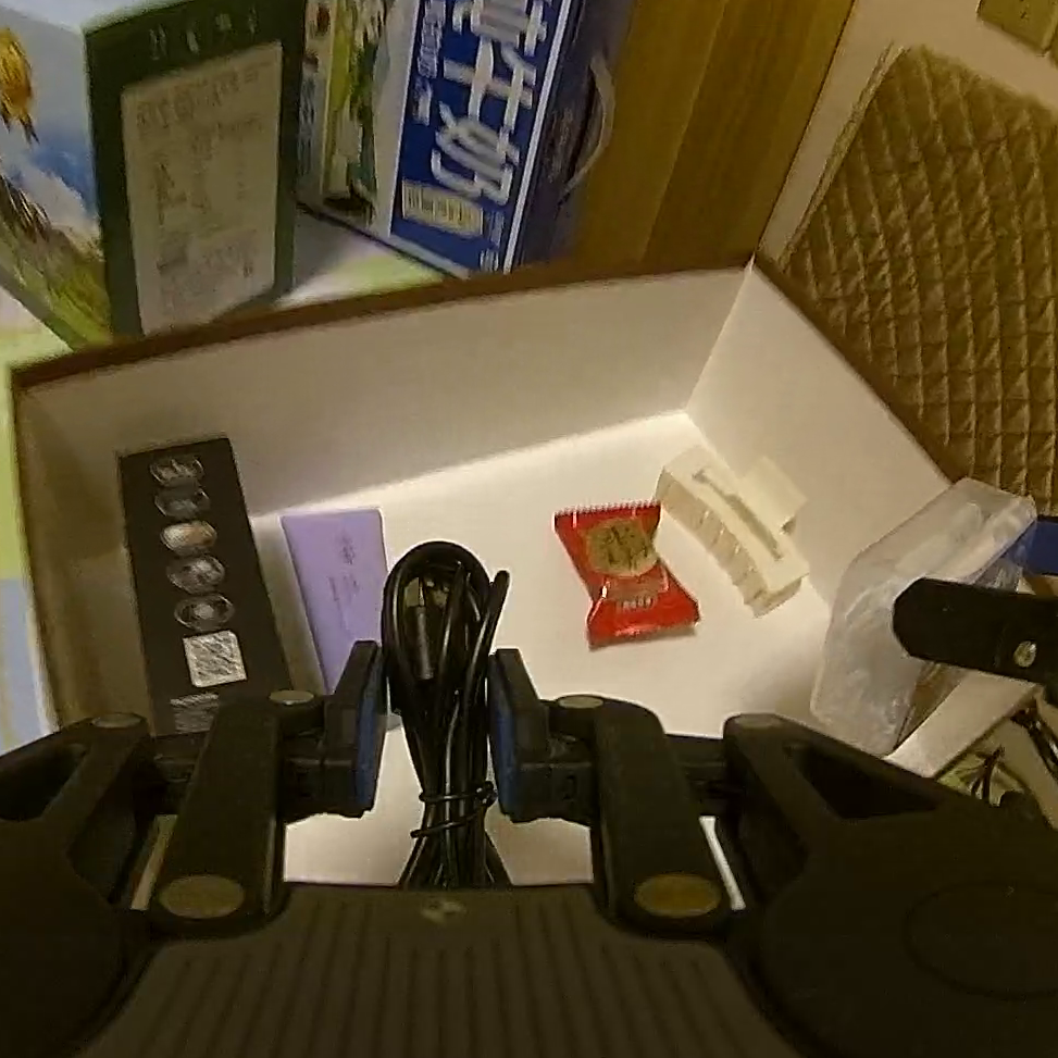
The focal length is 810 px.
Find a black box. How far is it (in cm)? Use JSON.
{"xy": [211, 643], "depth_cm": 23.7}
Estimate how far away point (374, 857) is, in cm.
27.3
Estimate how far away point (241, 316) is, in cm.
28.2
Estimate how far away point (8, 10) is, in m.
0.28
